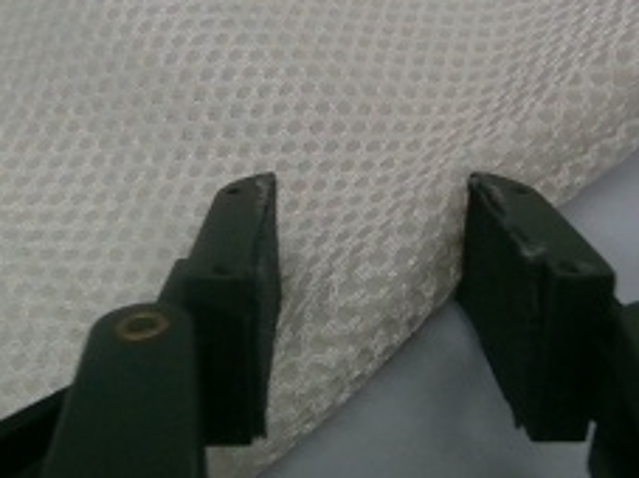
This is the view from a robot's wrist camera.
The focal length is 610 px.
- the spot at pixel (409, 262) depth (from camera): 109 mm
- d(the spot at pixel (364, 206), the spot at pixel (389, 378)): 34 mm
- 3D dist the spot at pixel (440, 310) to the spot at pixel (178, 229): 55 mm
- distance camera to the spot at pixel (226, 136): 140 mm
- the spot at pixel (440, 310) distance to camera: 119 mm
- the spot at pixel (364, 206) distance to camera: 124 mm
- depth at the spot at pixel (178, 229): 127 mm
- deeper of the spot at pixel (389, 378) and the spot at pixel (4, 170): The spot at pixel (4, 170)
